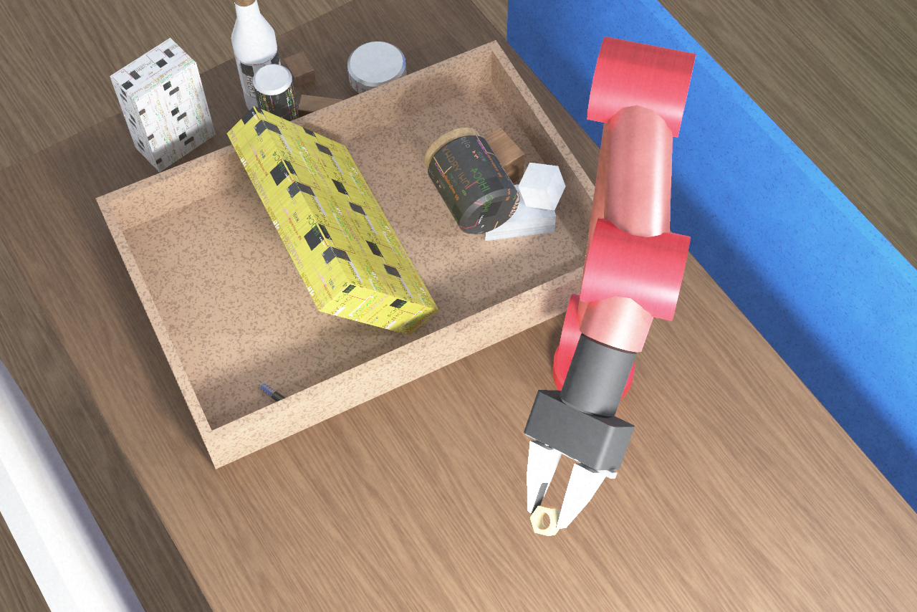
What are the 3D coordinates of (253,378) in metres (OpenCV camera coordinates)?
(-0.264, 0.094, 1.745)

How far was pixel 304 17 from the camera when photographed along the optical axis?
300.0cm

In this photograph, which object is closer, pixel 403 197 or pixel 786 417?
pixel 786 417

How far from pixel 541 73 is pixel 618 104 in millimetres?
1139

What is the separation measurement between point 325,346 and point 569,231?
371 millimetres

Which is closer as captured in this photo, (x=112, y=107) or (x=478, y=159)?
(x=478, y=159)

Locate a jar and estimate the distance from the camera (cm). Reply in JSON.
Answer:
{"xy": [471, 180], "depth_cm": 174.1}

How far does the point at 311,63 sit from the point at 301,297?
40.4cm

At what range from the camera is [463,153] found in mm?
1759

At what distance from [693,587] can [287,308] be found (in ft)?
2.077

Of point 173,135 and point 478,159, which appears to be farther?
point 173,135

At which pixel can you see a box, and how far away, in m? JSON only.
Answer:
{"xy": [164, 104], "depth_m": 1.818}

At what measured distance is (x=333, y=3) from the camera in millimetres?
3020

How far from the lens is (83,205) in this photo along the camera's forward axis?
1.886m

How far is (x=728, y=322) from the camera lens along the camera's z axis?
178.3cm

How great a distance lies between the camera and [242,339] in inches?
69.84

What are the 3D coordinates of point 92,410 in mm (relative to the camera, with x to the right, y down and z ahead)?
(-682, 196, 2524)

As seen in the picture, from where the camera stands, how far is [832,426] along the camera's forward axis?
170.8 centimetres

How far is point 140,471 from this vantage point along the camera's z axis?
168.6 cm
